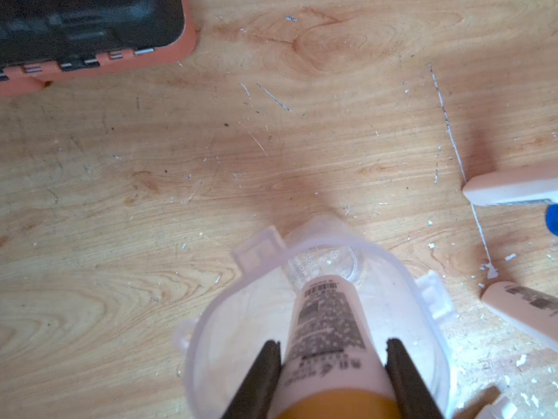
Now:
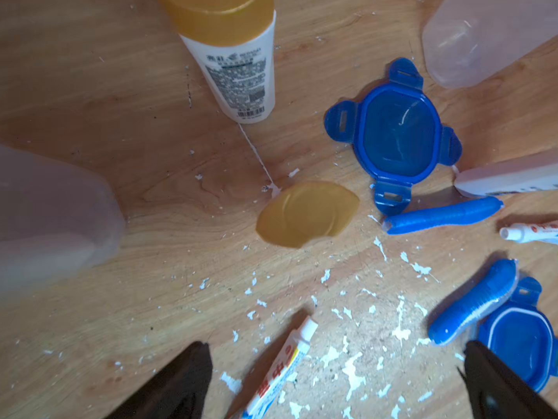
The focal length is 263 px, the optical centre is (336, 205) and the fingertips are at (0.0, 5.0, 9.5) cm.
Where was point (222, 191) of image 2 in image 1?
[448, 262]
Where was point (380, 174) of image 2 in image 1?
out of view
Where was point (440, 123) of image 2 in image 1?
out of view
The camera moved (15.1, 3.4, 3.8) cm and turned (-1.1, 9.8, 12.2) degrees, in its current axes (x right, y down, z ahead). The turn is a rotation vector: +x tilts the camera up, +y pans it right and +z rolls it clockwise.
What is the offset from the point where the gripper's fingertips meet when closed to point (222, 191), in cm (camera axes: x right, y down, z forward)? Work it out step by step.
Same point in image 1: (448, 262)
Lens distortion: small
Corrected for the turn = (448, 262) rotated by (1.1, -9.8, -12.2) degrees = (406, 235)
Disparity in x = 406 - 222 = 184 px
Pixels from centre = 406 - 336 = 70 px
Depth = (focal length · move right - pixels from centre · move ahead) / disparity = (263 · 15.1 - 70 · 3.8) / 184 = (3971.3 - 266) / 184 = 3705.3 / 184 = 20.1 cm
Right of the camera = (x - centre x) · depth / focal length = (222 - 336) · 20.1 / 263 = -8.7 cm
Down from the camera = (y - centre y) · depth / focal length = (191 - 205) · 20.1 / 263 = -1.1 cm
From the fingertips = (right, down, depth) - fingertips = (-8.7, -1.1, 20.1) - (0.0, 5.0, 9.5) = (-8.7, -6.1, 10.6) cm
Between the fingers? no
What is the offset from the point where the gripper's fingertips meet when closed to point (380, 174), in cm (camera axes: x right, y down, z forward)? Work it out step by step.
Same point in image 1: out of view, so can't triangulate
Depth ≈ 22.4 cm
Right of the camera ≈ 3.7 cm
Down from the camera ≈ -2.4 cm
From the fingertips = (right, down, depth) - fingertips = (3.7, -2.4, 22.4) - (0.0, 5.0, 9.5) = (3.7, -7.4, 12.9) cm
Between the fingers? no
